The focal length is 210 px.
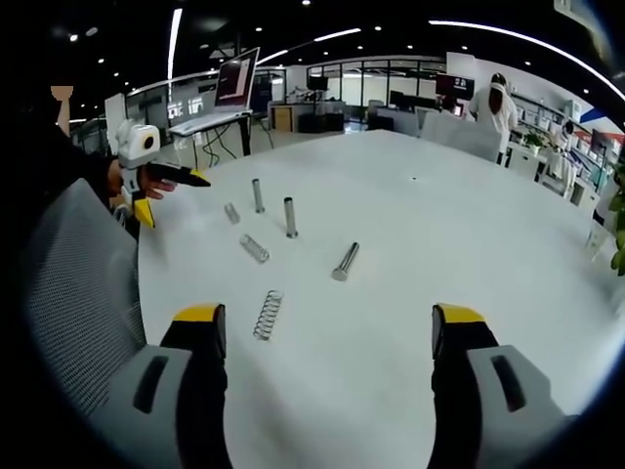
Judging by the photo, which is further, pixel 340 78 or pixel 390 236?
pixel 340 78

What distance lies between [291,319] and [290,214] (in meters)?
0.15

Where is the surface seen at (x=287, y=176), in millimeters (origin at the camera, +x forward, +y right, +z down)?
(563, -93, -138)

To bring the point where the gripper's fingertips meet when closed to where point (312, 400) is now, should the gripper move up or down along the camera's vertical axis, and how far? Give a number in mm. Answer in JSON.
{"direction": "down", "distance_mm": 79}

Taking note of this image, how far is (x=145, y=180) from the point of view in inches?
10.54

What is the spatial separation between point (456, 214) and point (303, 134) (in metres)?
4.34

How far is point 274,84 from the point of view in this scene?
4832 mm

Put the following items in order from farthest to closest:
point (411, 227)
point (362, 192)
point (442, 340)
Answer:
point (362, 192) → point (411, 227) → point (442, 340)

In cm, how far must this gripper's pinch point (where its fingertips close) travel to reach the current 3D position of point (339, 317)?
8.3

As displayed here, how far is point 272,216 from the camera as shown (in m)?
0.38

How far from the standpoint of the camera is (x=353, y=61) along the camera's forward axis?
14.644 ft

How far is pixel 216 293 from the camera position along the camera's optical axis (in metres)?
0.22

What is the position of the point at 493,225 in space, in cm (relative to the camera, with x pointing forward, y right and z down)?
(35.4, 39.5, -0.1)

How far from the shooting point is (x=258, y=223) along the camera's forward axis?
0.36 metres

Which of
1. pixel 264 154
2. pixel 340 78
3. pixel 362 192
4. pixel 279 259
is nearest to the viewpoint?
pixel 279 259

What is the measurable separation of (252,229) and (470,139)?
1.19 m

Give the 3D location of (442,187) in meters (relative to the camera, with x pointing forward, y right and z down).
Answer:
(0.526, 0.357, -0.113)

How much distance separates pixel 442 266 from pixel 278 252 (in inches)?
9.39

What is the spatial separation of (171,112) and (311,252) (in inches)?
235.81

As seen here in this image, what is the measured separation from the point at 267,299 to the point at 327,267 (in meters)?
0.09

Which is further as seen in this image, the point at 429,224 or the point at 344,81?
the point at 344,81

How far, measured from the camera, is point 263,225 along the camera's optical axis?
1.155 ft

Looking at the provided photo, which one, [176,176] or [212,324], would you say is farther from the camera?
[176,176]

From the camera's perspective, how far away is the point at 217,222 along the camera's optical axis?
361 mm

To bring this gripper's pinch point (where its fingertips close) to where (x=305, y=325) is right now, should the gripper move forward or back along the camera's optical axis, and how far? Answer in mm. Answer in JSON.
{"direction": "forward", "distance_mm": 65}

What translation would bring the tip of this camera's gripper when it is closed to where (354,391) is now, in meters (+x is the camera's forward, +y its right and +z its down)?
(0.005, 0.023, 0.076)

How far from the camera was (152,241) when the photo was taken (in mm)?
300
